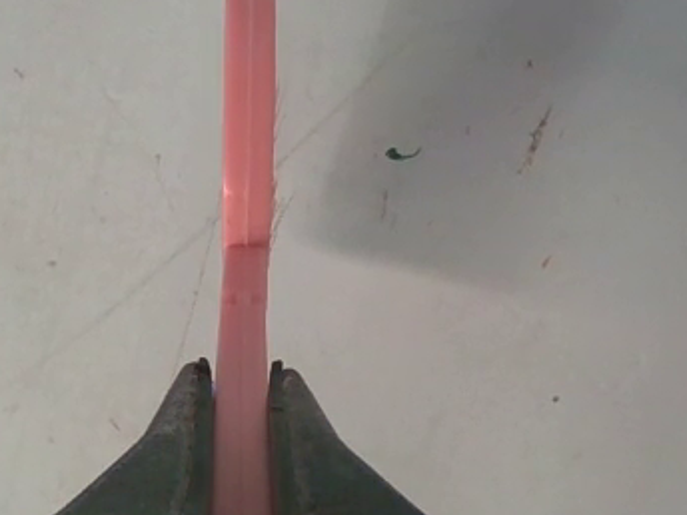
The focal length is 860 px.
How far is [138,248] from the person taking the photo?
351 millimetres

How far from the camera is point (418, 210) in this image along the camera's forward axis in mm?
306

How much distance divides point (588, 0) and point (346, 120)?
0.089 metres

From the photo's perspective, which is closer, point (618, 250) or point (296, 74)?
point (618, 250)

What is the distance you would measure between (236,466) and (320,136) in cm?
22.3

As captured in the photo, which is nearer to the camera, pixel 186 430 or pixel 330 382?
pixel 186 430

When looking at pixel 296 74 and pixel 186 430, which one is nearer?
pixel 186 430

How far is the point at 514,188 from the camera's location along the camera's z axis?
0.294m

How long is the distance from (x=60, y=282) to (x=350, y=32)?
0.534 feet

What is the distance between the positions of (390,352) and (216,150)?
4.16 inches

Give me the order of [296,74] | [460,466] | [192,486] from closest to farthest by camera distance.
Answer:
[192,486], [460,466], [296,74]

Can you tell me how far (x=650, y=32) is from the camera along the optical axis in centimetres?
28.1

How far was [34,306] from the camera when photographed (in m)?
0.370

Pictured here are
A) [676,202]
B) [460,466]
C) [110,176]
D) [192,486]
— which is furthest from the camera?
[110,176]

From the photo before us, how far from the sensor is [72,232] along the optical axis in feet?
1.196

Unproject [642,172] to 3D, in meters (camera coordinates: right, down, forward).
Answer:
(0.092, -0.026, 0.279)

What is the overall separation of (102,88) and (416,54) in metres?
0.139

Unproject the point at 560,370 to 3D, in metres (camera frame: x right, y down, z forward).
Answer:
(0.069, 0.037, 0.285)

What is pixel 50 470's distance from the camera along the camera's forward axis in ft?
1.188

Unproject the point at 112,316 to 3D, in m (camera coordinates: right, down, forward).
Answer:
(-0.097, 0.025, 0.354)

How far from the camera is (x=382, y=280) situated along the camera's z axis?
310 millimetres

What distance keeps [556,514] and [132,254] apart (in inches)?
7.47

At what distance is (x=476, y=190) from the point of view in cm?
29.9
